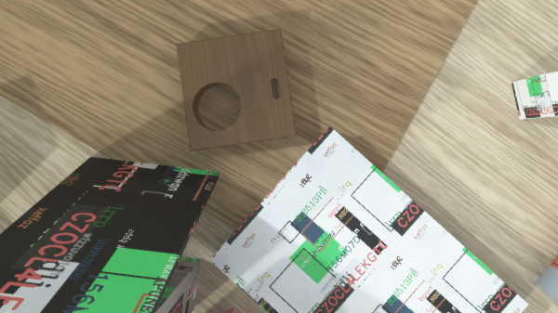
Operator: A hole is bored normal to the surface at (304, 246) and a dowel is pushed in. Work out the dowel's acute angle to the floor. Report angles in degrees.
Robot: 90
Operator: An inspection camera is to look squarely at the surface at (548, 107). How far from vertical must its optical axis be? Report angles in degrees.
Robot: 89
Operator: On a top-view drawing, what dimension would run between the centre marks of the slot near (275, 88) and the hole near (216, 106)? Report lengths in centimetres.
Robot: 4.1
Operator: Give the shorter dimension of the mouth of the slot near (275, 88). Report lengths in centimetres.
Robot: 0.5
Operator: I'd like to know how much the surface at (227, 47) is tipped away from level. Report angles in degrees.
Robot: 0
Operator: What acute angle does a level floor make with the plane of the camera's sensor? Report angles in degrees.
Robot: 3
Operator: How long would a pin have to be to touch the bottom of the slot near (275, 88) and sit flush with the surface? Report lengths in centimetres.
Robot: 0.4
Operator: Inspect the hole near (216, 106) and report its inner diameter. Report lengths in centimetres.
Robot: 3.3
